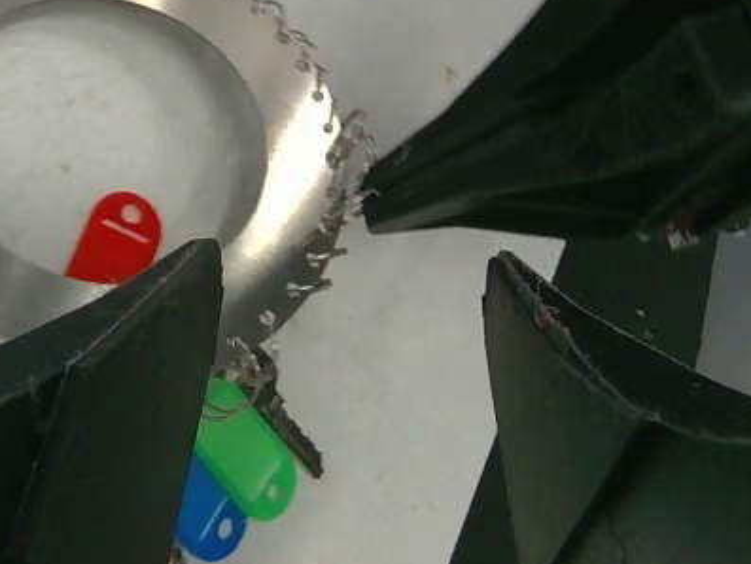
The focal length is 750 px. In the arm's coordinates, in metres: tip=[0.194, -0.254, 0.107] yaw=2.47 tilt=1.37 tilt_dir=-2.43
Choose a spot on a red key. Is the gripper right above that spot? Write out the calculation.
Red key: at (120, 243)
Going straight down, the gripper lands at: (140, 331)
Error right in the image ≈ -0.011 m
Error up in the image ≈ 0.023 m
Image right, in the arm's axes = (cos(yaw), sin(yaw)) = (cos(2.47), sin(2.47)) = (-0.783, 0.622)
Image up, in the arm's axes = (-sin(yaw), cos(yaw)) = (-0.622, -0.783)
Move = error right × image right + error up × image up = -0.011 × (-0.783, 0.622) + 0.023 × (-0.622, -0.783) = (-0.006, -0.025) m
Goal = tip + move = (0.194, -0.254) + (-0.006, -0.025) = (0.188, -0.279) m
Distance to move = √((-0.006)² + (-0.025)²) = 0.026 m
Lined up (within 0.02 m)? 0.026 ≥ 0.02, so no
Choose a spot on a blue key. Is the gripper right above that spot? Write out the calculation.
Blue key: at (212, 527)
Going straight down, the gripper lands at: (140, 331)
Error right in the image ≈ 0.028 m
Error up in the image ≈ -0.052 m
Image right, in the arm's axes = (cos(yaw), sin(yaw)) = (cos(2.47), sin(2.47)) = (-0.783, 0.622)
Image up, in the arm's axes = (-sin(yaw), cos(yaw)) = (-0.622, -0.783)
Move = error right × image right + error up × image up = 0.028 × (-0.783, 0.622) + (-0.052) × (-0.622, -0.783) = (0.010, 0.058) m
Goal = tip + move = (0.194, -0.254) + (0.010, 0.058) = (0.204, -0.196) m
Distance to move = √(0.010² + 0.058²) = 0.059 m
Lined up (within 0.02 m)? 0.059 ≥ 0.02, so no
